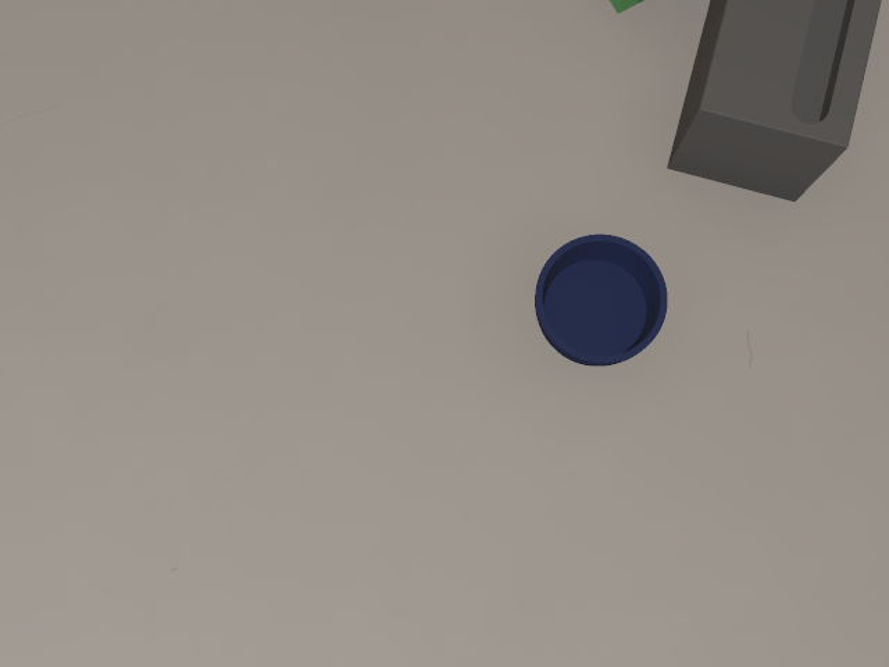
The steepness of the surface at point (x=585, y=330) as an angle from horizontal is 0 deg.
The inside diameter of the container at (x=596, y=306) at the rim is 0.051 m.
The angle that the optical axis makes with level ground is 79 deg.
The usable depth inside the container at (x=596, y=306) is 0.023 m.
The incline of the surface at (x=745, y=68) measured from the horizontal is 0 deg.
